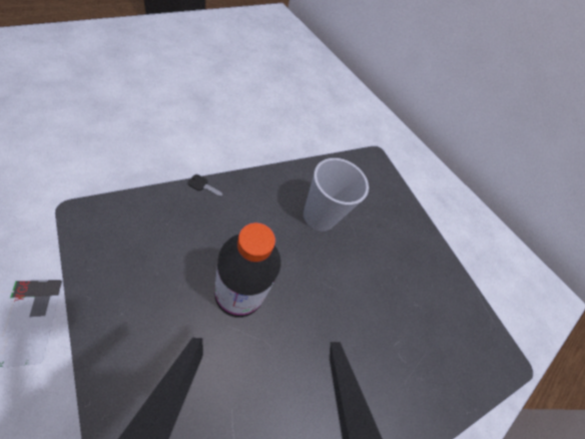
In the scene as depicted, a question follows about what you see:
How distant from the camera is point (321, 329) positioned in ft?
1.24

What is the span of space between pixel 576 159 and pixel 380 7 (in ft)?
1.47

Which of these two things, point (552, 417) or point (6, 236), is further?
point (552, 417)

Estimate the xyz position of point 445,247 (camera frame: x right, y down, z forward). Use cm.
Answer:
(24.8, 4.5, 49.7)

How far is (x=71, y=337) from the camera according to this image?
0.31 m

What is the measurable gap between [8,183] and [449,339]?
603 mm

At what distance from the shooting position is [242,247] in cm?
24.7

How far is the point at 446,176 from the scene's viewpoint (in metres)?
0.59

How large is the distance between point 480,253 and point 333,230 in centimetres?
26.1

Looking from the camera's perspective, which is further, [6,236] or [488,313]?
[488,313]

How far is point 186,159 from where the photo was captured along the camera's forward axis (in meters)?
0.46

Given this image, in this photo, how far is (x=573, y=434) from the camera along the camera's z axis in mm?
562

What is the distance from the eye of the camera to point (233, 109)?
54.2 centimetres

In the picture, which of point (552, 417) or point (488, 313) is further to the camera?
point (552, 417)

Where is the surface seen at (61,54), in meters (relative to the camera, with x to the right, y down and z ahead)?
(-0.383, -0.273, 0.508)

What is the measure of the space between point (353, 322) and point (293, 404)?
0.12m

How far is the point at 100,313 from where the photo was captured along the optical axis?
329 mm
